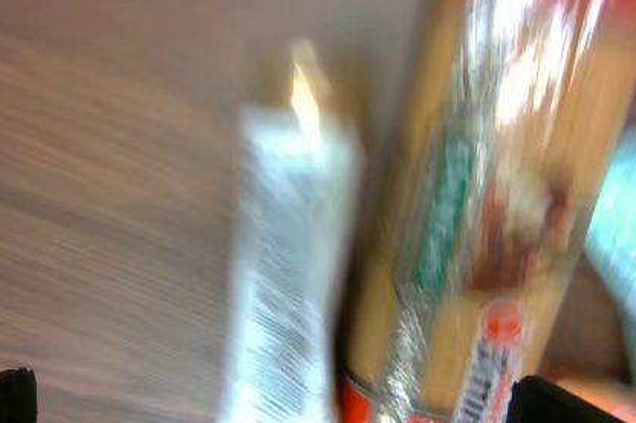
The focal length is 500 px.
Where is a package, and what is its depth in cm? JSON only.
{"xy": [541, 28], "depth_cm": 16.4}
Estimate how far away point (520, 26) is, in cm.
16.6
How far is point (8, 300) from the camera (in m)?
0.266
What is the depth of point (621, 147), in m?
0.206
